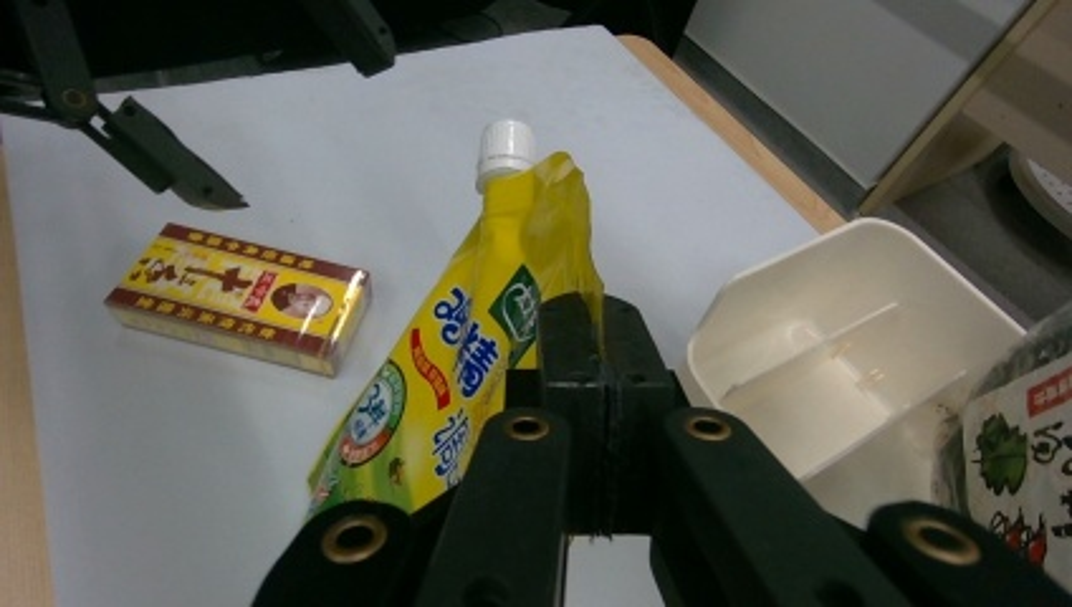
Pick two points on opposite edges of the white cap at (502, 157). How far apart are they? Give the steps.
True span ≈ 1.8 cm
Edge pixels: (481, 155), (534, 161)
Span in the image = √((534 - 481)² + (161 - 155)²) = 53 px
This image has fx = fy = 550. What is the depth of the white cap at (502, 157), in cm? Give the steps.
Depth = focal length · true span / span in the image = 550 · 1.8 / 53 = 18.7 cm
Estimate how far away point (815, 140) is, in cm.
145.4
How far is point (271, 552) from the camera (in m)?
0.24
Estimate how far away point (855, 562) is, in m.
0.05
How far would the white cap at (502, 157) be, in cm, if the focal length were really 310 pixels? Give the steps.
Depth = focal length · true span / span in the image = 310 · 1.8 / 53 = 10.5 cm
